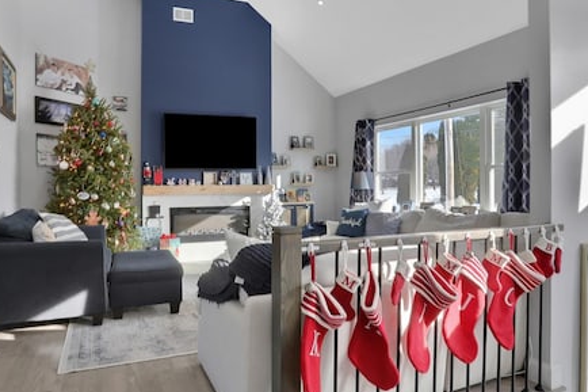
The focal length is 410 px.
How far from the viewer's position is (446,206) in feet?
17.9

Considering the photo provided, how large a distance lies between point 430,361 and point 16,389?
86.7 inches

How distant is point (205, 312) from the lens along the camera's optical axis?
2371 mm

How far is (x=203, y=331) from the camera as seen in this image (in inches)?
95.7

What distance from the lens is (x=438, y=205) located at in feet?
18.1

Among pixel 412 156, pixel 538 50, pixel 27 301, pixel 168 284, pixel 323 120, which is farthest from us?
pixel 323 120

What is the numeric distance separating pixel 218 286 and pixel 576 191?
2.07 metres

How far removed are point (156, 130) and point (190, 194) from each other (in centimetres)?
106

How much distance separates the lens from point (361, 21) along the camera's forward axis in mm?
5359

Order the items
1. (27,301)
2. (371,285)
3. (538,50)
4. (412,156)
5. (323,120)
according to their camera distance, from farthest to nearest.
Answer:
(323,120) → (412,156) → (27,301) → (538,50) → (371,285)

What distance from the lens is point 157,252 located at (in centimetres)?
391

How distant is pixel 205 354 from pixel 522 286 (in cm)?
175

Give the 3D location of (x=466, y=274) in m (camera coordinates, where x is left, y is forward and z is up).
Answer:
(-0.78, 1.93, -0.36)

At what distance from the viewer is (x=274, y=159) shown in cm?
681

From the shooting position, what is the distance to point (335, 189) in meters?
7.38

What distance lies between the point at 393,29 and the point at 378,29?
0.67 ft

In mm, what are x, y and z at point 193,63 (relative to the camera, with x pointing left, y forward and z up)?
(1549, 6067, 2022)

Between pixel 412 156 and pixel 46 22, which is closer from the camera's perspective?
pixel 46 22

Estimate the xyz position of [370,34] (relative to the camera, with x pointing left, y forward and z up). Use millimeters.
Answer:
(-1003, 5501, 2153)

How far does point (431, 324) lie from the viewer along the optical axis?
1.95 meters

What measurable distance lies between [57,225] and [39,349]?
3.84 feet

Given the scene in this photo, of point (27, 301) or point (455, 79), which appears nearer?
point (27, 301)

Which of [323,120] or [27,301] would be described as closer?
[27,301]
